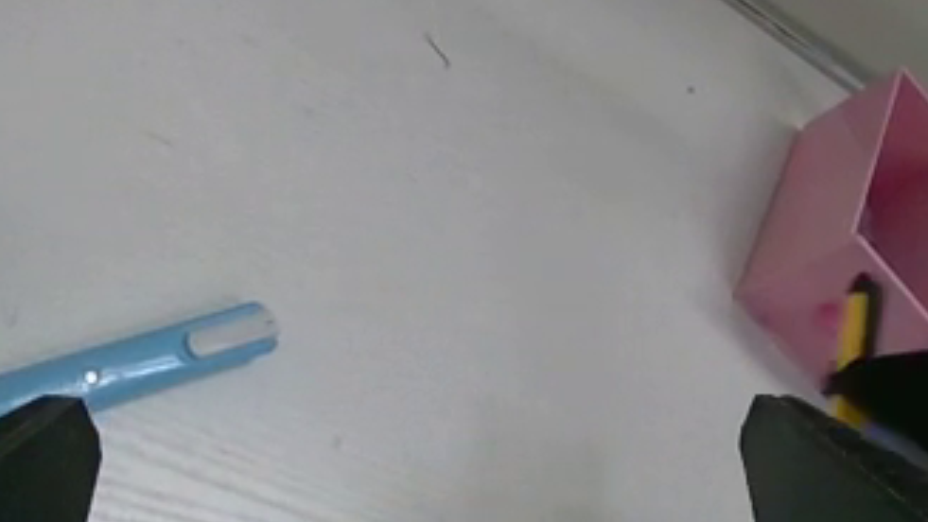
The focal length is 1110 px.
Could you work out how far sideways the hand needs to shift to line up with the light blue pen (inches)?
left 3.9 inches
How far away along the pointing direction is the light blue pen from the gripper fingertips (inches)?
about 4.4 inches
